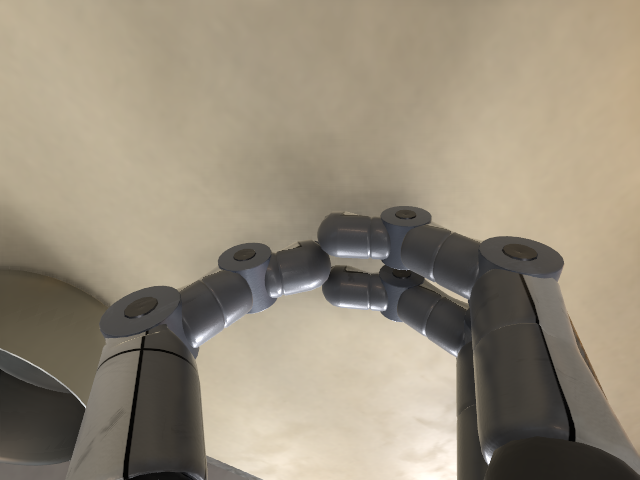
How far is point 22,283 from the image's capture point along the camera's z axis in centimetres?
14.3

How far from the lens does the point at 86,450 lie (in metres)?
0.050

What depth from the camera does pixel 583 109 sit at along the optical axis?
0.363ft

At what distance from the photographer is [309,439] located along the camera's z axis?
0.727ft

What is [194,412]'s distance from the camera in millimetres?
61

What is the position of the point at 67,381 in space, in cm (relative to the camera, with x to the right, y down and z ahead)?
(-11.0, 6.2, 13.1)

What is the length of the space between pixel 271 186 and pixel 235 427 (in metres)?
0.185

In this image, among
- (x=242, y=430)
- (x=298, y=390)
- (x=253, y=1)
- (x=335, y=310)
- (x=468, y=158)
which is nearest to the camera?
(x=253, y=1)

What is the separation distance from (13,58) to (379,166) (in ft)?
0.453

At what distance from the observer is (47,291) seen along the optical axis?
145 millimetres

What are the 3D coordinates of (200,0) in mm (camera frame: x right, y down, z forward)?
(-39, -78, 97)

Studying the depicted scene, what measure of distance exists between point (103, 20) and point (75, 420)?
213mm

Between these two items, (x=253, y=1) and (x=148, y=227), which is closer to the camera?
(x=253, y=1)

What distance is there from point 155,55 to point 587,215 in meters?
0.185

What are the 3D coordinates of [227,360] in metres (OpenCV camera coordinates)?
(-0.056, 0.073, 0.181)

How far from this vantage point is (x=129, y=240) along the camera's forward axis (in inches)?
5.58

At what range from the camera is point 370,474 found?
0.245 meters

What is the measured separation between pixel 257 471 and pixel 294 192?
0.802ft

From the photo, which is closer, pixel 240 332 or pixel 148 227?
pixel 148 227

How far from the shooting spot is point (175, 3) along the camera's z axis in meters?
0.098

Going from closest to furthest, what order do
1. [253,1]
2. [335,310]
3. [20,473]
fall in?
[253,1] < [335,310] < [20,473]

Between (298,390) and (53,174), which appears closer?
(53,174)
